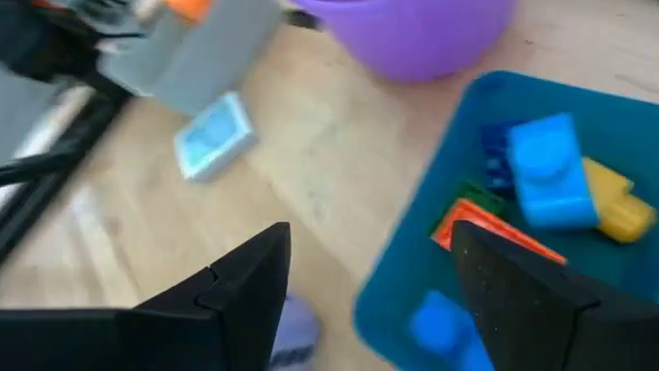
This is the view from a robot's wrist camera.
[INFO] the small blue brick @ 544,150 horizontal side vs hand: right
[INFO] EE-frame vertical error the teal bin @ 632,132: 9 mm up
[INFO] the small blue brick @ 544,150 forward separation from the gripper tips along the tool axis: 75 mm
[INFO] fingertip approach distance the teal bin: 96 mm
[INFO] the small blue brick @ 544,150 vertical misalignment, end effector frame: 4 mm up
